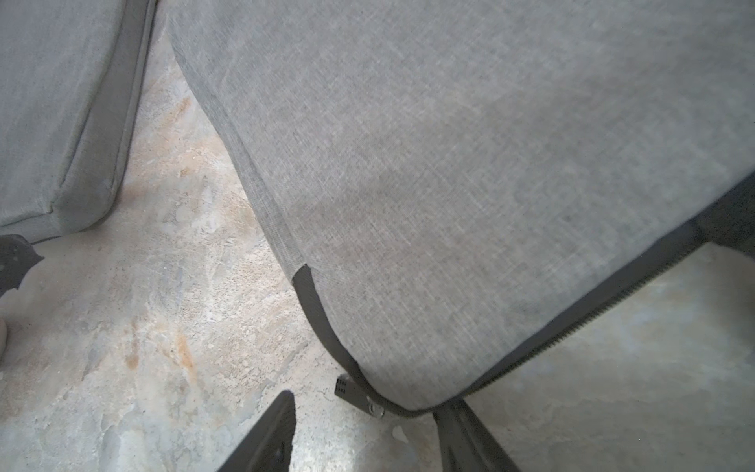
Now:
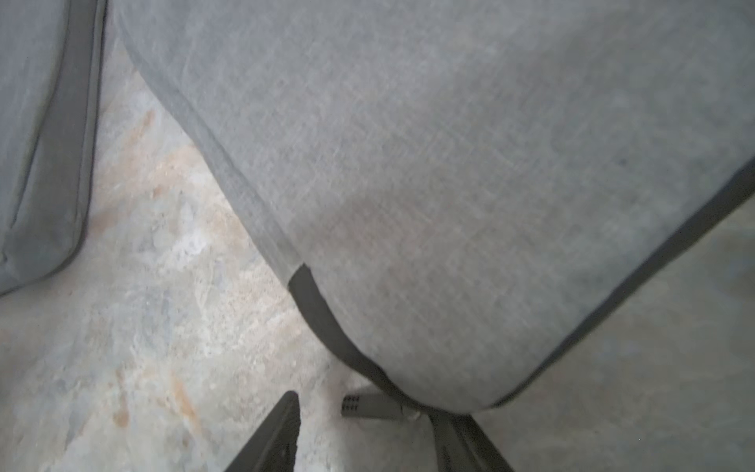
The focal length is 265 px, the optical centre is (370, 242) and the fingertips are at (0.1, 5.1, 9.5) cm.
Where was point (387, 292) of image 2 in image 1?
[365, 296]
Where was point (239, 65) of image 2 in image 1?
[271, 85]
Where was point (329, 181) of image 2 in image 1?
[333, 198]
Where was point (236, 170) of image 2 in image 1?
[258, 175]
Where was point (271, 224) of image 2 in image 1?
[283, 227]
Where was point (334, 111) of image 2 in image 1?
[344, 140]
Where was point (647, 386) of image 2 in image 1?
[555, 399]
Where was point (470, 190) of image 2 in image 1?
[445, 223]
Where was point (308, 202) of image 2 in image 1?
[314, 214]
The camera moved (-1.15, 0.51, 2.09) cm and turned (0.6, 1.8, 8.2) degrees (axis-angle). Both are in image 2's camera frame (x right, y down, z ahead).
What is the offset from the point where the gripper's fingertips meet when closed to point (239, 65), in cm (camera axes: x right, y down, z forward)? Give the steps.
Match in image 1: (271, 85)
Lens distortion: small
Corrected for the turn = (271, 85) rotated by (-0.6, -1.8, -8.2) degrees = (241, 103)
Disparity in y = 103 - 65 = 38 px
Pixels from centre = 103 - 242 = -139 px
Depth = (focal length * move down - pixels from centre * move ahead) / disparity = (265 * 0.51 - (-139) * 2.09) / 38 = (135.15 - (-290.51)) / 38 = 425.66 / 38 = 11.2 cm
Right of the camera: about -5.5 cm
Down from the camera: about -7.0 cm
From the fingertips = (right, down, depth) - fingertips = (-5.5, -7.0, 11.2) - (0.1, 5.1, 9.5) = (-5.6, -12.1, 1.7) cm
If I closed now, would that point be between the fingertips? no
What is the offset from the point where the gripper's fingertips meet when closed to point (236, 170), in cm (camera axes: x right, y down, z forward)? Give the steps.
Match in image 1: (258, 175)
Lens distortion: small, but non-square pixels can throw off triangulation
Depth by eye: about 12.6 cm
Right of the camera: about -6.3 cm
Down from the camera: about -3.2 cm
From the fingertips = (right, down, depth) - fingertips = (-6.3, -3.2, 12.6) - (0.1, 5.1, 9.5) = (-6.4, -8.3, 3.1) cm
If I closed now, would that point be between the fingertips? no
